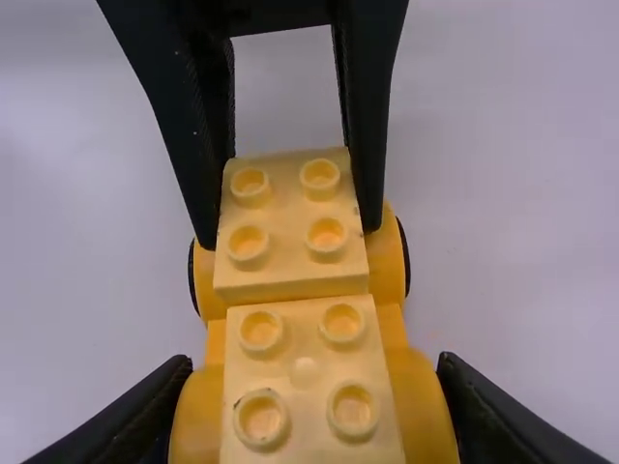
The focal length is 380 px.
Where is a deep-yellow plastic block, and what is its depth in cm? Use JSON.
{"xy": [291, 244], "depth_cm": 8.0}
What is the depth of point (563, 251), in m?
0.129
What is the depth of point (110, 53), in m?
0.236
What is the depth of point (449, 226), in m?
0.138
